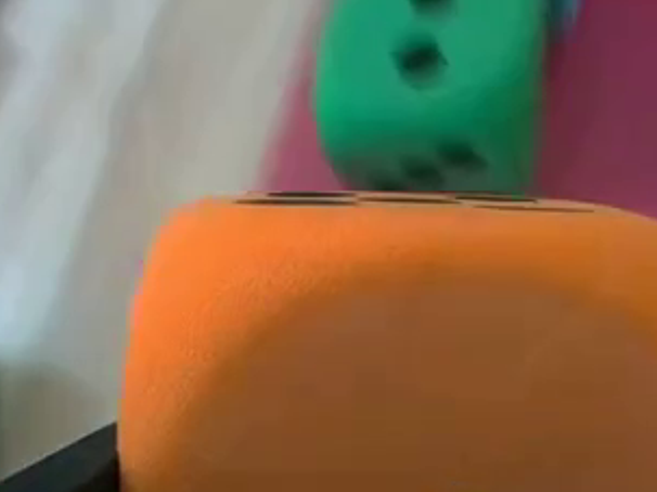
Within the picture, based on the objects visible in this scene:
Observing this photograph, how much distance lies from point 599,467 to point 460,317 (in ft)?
0.08

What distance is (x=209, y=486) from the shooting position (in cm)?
7.7

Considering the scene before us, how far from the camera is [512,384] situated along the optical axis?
0.08m

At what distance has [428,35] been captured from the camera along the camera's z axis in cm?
24.7

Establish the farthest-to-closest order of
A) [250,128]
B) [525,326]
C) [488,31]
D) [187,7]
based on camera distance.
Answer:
[187,7], [250,128], [488,31], [525,326]

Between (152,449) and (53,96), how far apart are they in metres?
0.36

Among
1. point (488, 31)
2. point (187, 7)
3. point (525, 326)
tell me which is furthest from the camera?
point (187, 7)

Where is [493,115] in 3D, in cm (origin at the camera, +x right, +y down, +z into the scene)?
(5.5, -4.3, 23.8)

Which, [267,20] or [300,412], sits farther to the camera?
[267,20]

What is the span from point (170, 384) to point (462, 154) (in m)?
0.19

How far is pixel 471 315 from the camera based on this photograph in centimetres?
7.6

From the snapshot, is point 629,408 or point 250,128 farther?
point 250,128

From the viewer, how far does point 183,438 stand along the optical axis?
77mm

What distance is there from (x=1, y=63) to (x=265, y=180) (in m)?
0.19

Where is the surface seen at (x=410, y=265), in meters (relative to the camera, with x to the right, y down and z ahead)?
(0.009, 0.002, 0.076)

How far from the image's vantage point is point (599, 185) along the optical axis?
0.30 meters

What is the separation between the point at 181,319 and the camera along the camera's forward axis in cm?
7.8

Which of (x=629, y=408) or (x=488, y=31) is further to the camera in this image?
(x=488, y=31)

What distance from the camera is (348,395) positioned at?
0.08m

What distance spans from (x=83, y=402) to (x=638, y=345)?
29.7 centimetres

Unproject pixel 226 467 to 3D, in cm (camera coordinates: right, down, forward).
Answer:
(-1.1, 2.5, 7.7)

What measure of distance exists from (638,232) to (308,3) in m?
0.32

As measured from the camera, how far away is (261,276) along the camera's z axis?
7.7 cm
